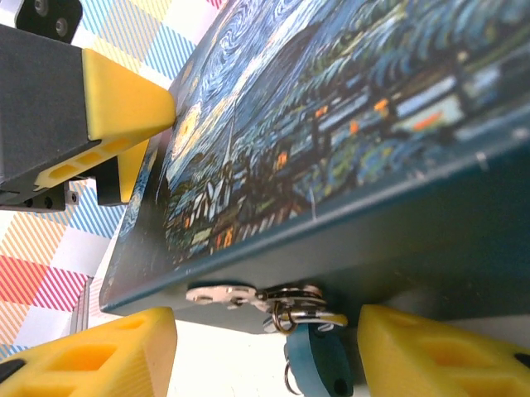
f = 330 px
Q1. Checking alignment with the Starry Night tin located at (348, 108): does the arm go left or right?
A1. My answer: right.

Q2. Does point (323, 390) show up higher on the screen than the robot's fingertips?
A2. No.

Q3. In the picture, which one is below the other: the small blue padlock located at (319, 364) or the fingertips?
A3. In the picture, the small blue padlock located at (319, 364) is below the fingertips.

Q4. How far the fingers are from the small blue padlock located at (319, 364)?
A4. About 23 mm straight-line.

